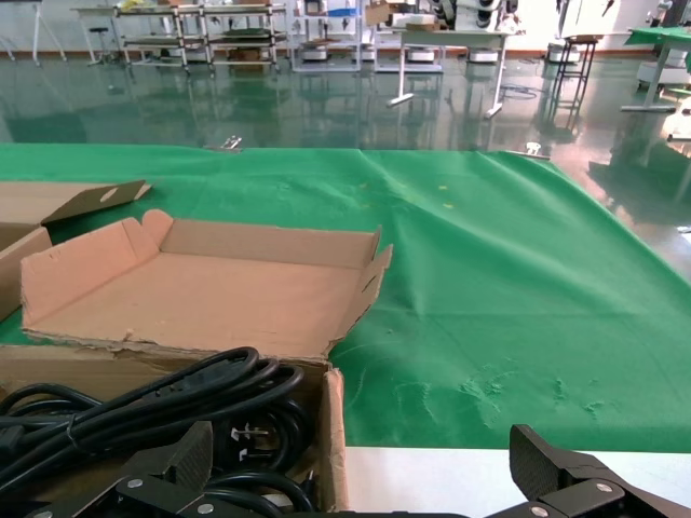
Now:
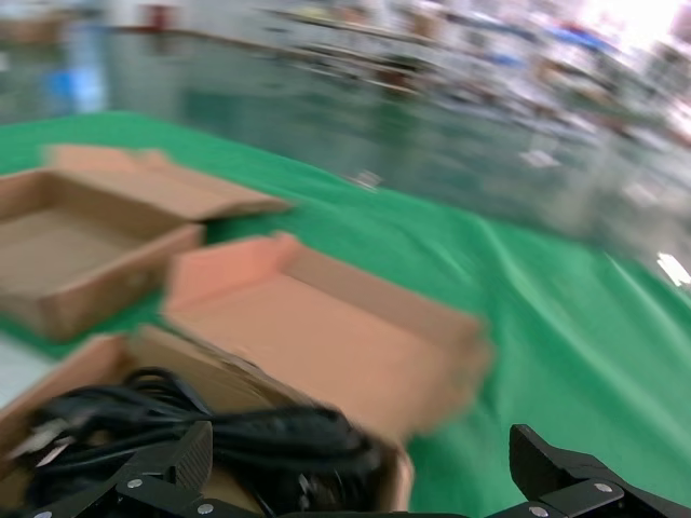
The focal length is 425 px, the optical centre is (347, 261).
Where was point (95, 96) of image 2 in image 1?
out of view
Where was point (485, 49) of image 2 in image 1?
[323, 4]
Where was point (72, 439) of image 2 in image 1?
out of view
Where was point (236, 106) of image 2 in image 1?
[81, 121]
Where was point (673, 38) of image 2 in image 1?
out of view
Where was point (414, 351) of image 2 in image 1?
[320, 281]
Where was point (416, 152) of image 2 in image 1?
[287, 122]
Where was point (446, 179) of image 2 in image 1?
[324, 140]
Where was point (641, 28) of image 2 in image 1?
out of view
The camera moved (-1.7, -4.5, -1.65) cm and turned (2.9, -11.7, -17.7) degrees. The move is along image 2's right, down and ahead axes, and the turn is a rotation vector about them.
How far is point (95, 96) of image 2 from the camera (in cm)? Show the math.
Match in image 1: out of view, so can't triangulate
Depth by eye ≈ 342.2 cm
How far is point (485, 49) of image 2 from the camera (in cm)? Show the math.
Match in image 1: (323, 4)
Lens distortion: small
Without the rotation = (323, 4) rotated by (-2.9, 11.7, 17.7) degrees = (485, 44)
Shift in y = 44 − 49 = -5 px, too small to triangulate
Depth by eye ≈ 407.3 cm
